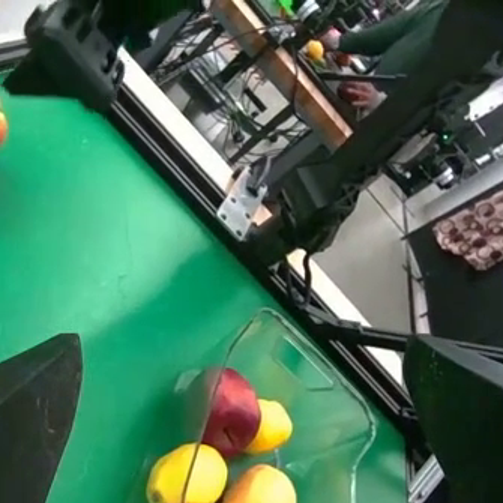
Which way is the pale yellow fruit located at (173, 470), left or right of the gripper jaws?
Left, no doubt.
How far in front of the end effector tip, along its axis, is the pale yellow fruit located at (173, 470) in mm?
It's 192 mm.
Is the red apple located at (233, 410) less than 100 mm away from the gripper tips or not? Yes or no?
no
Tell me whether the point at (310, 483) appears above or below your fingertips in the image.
The point at (310, 483) appears below the fingertips in the image.
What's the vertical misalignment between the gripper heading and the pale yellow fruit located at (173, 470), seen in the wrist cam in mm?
Roughly 204 mm down.
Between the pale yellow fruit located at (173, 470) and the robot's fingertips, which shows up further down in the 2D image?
The pale yellow fruit located at (173, 470) is further down in the 2D image.
